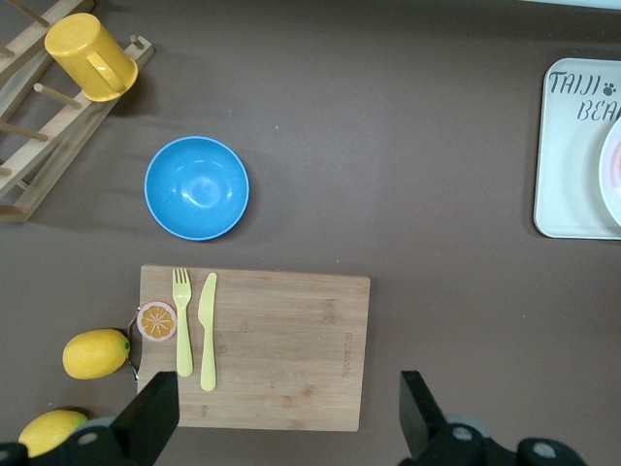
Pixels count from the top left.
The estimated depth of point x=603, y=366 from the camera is 60 cm.
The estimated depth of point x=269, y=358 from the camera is 55 cm.
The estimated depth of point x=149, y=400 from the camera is 13 cm.
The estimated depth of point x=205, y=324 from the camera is 54 cm.
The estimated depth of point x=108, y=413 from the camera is 55 cm.
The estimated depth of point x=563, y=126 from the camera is 56 cm.
